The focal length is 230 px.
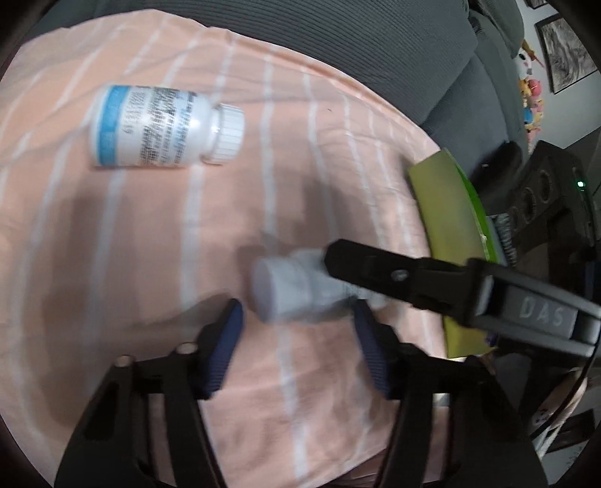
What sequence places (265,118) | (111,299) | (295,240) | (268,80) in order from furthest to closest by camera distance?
(268,80)
(265,118)
(295,240)
(111,299)

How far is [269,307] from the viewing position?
10.6cm

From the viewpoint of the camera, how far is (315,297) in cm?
11.0

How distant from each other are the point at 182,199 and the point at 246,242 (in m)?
0.046

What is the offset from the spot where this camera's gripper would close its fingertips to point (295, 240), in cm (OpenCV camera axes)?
(-0.4, -3.8, 2.0)

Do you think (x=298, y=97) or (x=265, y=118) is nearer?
(x=265, y=118)

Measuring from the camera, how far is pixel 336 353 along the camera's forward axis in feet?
0.433

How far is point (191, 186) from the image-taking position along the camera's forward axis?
12.6 centimetres

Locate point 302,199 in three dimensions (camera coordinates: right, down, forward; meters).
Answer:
(0.001, -0.035, 0.168)

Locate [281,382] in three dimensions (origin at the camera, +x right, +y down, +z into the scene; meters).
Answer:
(-0.010, 0.074, 0.109)

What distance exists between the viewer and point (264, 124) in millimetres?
177

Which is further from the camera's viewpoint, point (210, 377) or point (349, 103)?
point (349, 103)

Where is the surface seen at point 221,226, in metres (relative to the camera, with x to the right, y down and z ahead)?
(-0.046, -0.012, 0.128)

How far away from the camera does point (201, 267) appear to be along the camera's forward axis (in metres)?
0.113

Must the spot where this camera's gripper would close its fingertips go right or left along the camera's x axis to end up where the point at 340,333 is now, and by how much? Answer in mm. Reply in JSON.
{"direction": "right", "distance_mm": 26}

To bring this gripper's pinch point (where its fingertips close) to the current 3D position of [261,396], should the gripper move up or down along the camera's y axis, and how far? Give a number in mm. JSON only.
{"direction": "down", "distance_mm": 44}

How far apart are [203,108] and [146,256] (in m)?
0.085

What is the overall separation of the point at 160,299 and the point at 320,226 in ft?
0.382

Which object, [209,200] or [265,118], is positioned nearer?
[209,200]

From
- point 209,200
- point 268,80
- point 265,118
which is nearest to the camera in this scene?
point 209,200

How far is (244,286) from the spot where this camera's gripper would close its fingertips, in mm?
34

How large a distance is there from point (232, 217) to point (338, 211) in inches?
3.41

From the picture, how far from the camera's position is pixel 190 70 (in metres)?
0.156

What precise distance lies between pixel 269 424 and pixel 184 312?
7.4cm

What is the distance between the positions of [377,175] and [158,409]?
0.272 meters

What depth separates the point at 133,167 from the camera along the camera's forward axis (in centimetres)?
10.7

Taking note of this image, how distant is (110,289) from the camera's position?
0.266 ft
